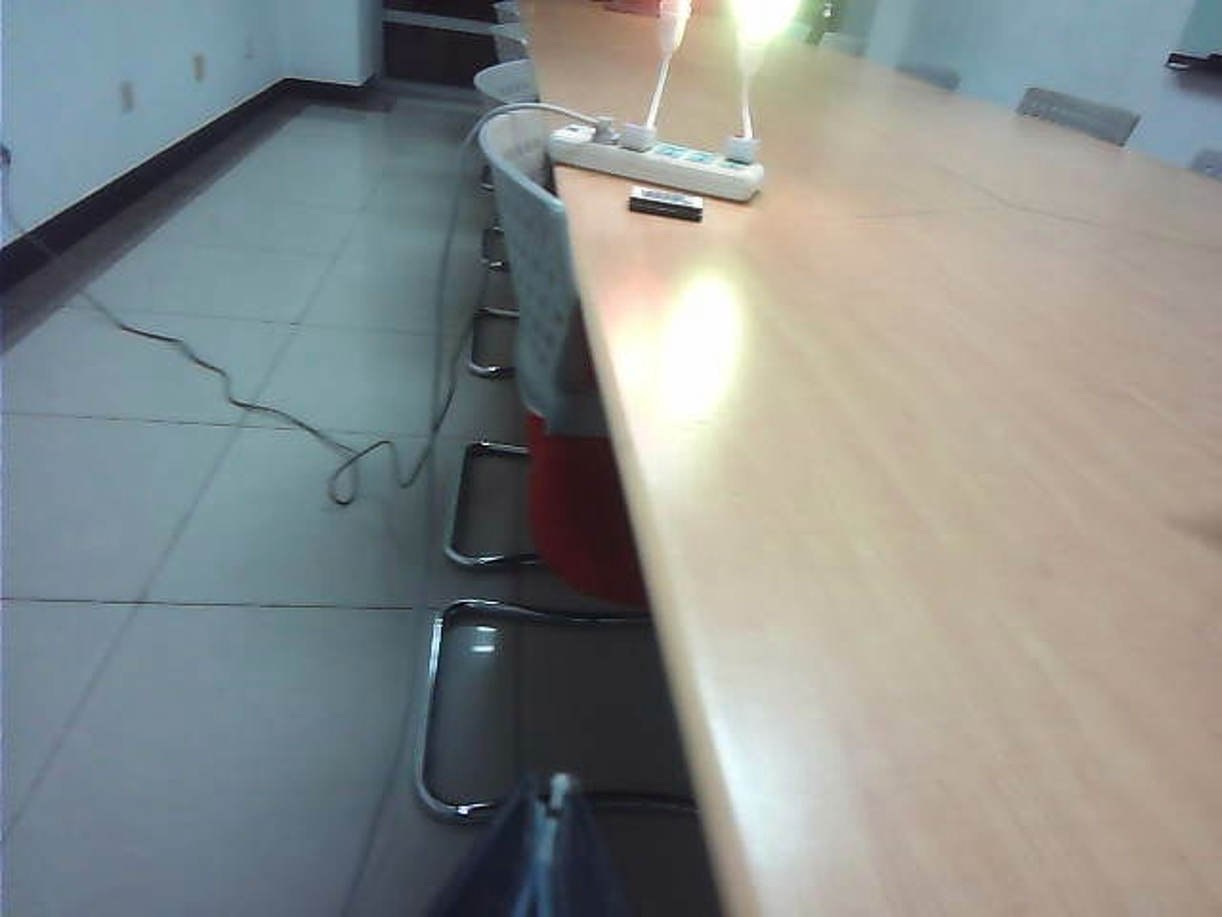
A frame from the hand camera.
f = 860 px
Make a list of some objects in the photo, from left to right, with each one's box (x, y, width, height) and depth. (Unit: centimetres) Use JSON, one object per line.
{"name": "chair", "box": [412, 600, 283, 223], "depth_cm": 145.4}
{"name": "chair", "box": [445, 111, 200, 495], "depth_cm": 84.5}
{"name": "chair", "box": [468, 59, 70, 319], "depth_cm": 136.4}
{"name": "white power strip", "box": [548, 124, 216, 77], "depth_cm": 105.0}
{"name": "small black box", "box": [628, 185, 77, 37], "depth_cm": 96.0}
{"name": "chair", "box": [897, 61, 63, 31], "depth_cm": 268.2}
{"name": "chair", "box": [1018, 88, 122, 57], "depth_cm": 205.6}

